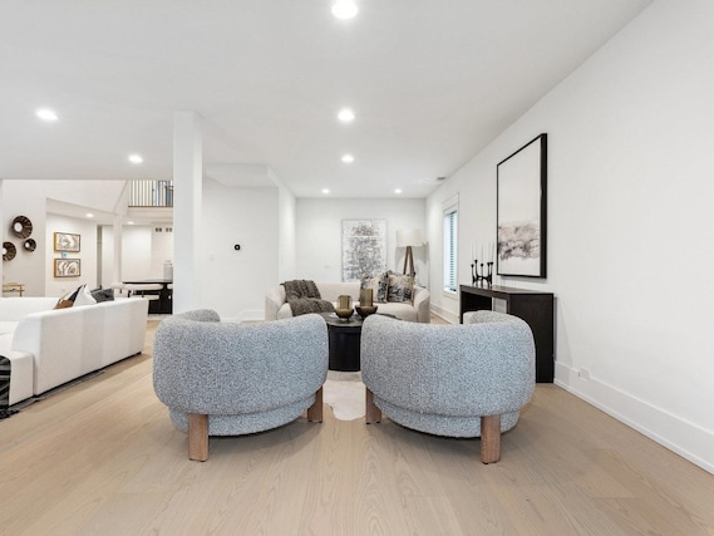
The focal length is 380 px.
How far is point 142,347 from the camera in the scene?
4.30 m

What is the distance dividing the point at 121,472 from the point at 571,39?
3797mm

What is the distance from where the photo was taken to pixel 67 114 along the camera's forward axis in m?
3.82

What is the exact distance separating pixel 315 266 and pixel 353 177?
9.19ft

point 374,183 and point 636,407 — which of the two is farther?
point 374,183

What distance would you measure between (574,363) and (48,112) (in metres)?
5.50

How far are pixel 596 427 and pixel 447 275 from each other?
4.80m

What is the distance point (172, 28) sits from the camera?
2432 millimetres

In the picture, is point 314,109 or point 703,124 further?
point 314,109

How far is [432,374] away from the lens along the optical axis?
196cm

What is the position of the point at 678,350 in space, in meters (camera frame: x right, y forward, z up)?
(1.81, 2.17, -0.47)

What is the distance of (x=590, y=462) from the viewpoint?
2.02 metres

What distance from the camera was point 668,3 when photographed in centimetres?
221

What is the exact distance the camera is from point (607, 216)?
273 centimetres

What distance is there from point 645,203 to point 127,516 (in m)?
3.21

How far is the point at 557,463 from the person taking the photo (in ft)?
6.58

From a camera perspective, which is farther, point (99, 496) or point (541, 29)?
point (541, 29)

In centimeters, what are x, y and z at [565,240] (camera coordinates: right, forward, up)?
(176, 323, 23)

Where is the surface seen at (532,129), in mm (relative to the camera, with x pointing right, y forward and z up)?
(1730, 3763, 1362)

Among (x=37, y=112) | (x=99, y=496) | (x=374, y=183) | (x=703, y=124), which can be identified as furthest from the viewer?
(x=374, y=183)

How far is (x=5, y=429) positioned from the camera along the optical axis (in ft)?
7.67

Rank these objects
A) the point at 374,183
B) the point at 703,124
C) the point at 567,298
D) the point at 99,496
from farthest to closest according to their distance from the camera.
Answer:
the point at 374,183 → the point at 567,298 → the point at 703,124 → the point at 99,496

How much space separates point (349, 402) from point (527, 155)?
293cm
